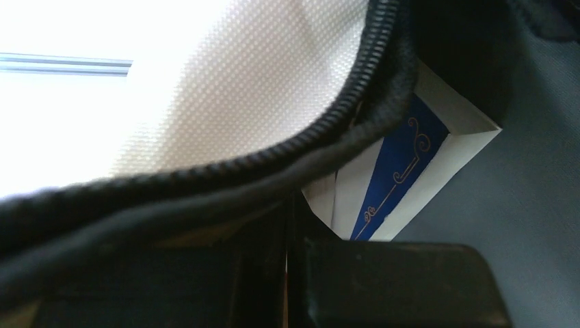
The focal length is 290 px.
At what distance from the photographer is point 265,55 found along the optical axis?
6.9 cm

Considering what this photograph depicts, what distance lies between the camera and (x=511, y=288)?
12.8cm

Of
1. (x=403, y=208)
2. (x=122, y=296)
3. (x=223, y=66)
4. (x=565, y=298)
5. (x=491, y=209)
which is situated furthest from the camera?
(x=403, y=208)

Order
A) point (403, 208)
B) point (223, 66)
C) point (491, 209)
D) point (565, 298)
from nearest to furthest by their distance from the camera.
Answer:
point (223, 66)
point (565, 298)
point (491, 209)
point (403, 208)

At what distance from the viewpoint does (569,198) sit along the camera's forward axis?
108 mm

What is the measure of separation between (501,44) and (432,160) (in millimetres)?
58

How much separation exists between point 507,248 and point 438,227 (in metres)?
0.035

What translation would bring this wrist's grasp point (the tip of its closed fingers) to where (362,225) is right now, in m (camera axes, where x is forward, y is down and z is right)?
(0.032, 0.021, 0.052)

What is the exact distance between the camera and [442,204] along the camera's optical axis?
157mm

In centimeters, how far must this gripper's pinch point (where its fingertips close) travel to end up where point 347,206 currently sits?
4.9

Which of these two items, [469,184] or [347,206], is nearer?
[469,184]

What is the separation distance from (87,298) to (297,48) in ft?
0.204

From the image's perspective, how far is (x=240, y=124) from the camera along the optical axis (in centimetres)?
7.1

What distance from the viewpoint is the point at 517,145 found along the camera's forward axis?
0.122 m

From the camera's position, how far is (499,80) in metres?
0.126

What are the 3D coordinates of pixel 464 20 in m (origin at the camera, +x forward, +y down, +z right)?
(0.137, -0.067, 0.084)

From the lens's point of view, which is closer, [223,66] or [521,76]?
[223,66]

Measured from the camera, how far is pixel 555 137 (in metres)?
0.111

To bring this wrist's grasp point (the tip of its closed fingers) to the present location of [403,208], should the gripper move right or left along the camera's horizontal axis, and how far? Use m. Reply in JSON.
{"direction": "right", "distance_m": 0.069}

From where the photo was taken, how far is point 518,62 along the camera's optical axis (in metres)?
0.120

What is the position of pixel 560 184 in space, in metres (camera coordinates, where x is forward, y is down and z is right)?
(0.111, 0.009, 0.104)

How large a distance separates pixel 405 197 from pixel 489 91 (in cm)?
6.1

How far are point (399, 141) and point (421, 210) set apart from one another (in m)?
0.054

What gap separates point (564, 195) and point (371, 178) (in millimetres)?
79

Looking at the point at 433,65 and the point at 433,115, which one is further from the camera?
the point at 433,65

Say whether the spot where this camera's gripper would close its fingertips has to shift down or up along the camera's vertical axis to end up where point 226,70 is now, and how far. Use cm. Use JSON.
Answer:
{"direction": "up", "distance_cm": 3.9}

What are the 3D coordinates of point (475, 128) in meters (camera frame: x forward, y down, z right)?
(0.123, -0.014, 0.079)
